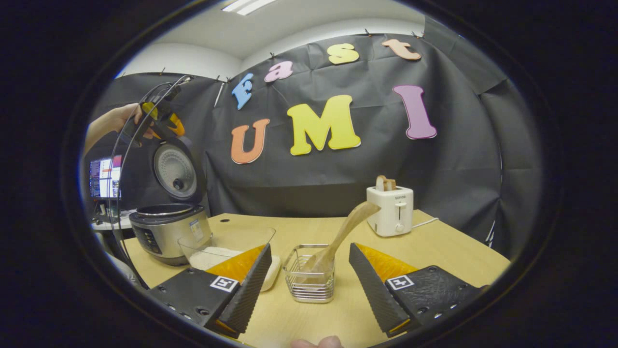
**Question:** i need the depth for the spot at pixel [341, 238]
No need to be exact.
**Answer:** 21 centimetres

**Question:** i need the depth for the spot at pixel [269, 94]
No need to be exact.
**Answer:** 87 centimetres

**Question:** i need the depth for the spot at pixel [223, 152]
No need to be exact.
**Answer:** 100 centimetres

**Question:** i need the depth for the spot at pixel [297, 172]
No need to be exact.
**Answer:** 76 centimetres

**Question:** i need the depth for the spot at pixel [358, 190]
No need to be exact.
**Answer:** 66 centimetres

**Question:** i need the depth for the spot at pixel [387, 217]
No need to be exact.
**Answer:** 42 centimetres

